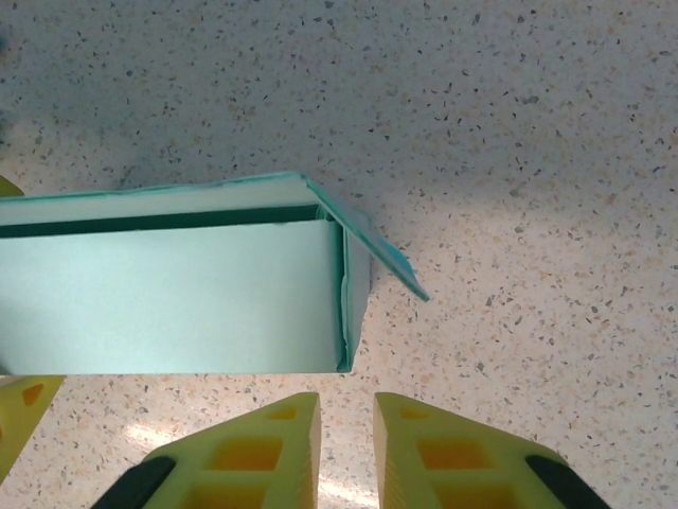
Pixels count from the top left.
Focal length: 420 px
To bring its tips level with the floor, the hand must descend 11.2 cm.
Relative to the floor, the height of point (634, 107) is 0.0 cm.
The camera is 20.4 cm above the floor.
